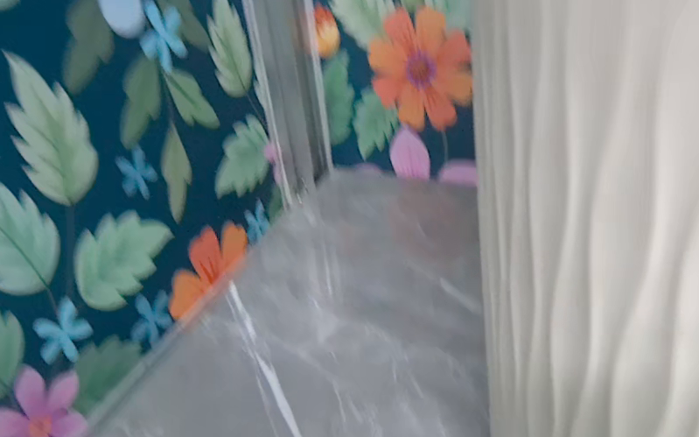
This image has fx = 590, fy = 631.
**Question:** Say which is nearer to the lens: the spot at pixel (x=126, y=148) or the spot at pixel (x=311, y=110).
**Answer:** spot at pixel (x=126, y=148)

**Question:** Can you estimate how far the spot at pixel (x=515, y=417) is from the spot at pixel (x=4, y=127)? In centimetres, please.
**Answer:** 27.1

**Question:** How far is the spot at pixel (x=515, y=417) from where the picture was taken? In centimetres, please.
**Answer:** 18.6

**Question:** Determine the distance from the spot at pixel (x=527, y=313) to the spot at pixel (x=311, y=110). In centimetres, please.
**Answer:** 39.0

